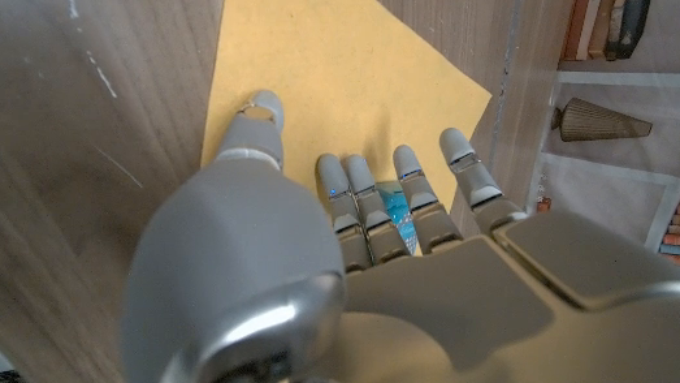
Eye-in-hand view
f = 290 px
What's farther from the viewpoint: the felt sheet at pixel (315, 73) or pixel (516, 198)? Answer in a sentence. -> As for the felt sheet at pixel (315, 73) and pixel (516, 198), the farther away is pixel (516, 198).
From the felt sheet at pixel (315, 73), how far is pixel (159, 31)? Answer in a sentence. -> distance from the felt sheet at pixel (315, 73) to pixel (159, 31) is roughly 86 millimeters
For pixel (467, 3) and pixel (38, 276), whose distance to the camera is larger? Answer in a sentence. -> Comparing pixel (38, 276) and pixel (467, 3), the more distant object is pixel (467, 3).
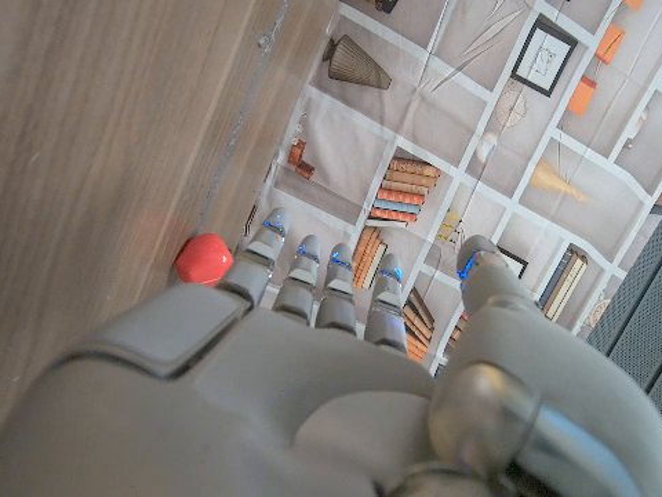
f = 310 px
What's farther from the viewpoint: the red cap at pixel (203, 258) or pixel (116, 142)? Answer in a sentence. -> As for the red cap at pixel (203, 258) and pixel (116, 142), the farther away is the red cap at pixel (203, 258).
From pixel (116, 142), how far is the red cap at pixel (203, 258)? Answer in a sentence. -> distance from pixel (116, 142) to the red cap at pixel (203, 258) is roughly 177 millimeters
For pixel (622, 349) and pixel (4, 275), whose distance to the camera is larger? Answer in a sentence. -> Comparing pixel (4, 275) and pixel (622, 349), the more distant object is pixel (622, 349).
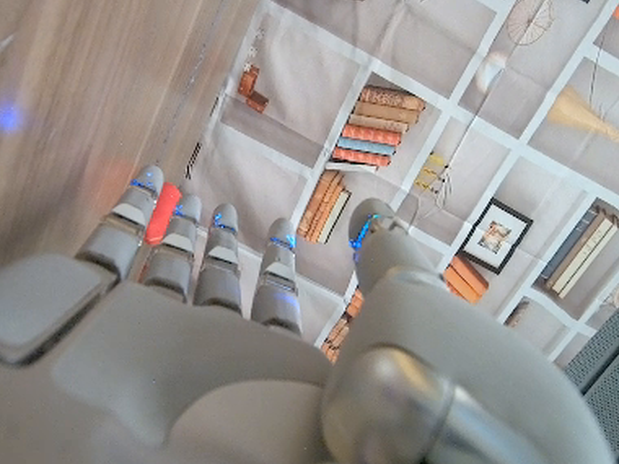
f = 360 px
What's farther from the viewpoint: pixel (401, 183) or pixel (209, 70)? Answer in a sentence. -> As for pixel (401, 183) and pixel (209, 70), the farther away is pixel (401, 183).
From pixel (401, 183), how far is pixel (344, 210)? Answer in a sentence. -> distance from pixel (401, 183) to pixel (344, 210) is roughly 109 millimeters
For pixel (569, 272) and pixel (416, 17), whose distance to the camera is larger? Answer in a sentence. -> Comparing pixel (416, 17) and pixel (569, 272), the more distant object is pixel (569, 272).
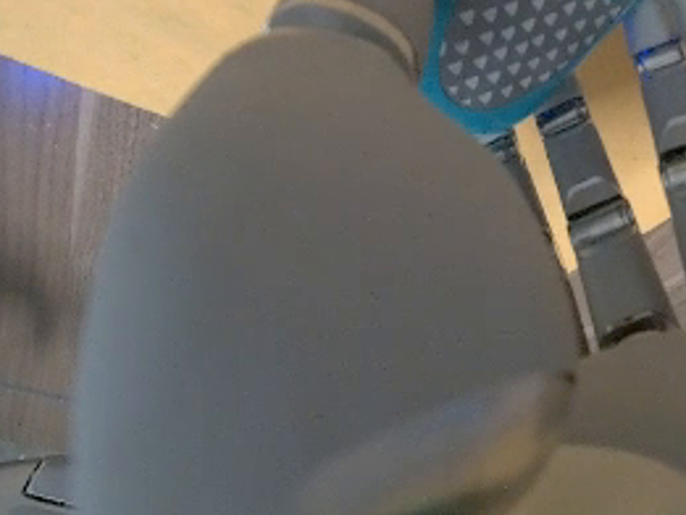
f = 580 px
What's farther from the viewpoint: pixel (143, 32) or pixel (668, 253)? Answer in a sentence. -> As for pixel (143, 32) and pixel (668, 253), the farther away is pixel (668, 253).
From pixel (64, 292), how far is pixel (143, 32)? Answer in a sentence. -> distance from pixel (64, 292) to pixel (143, 32) is roughly 238 millimeters
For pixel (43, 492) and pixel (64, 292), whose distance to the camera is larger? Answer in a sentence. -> Comparing pixel (64, 292) and pixel (43, 492), the more distant object is pixel (64, 292).
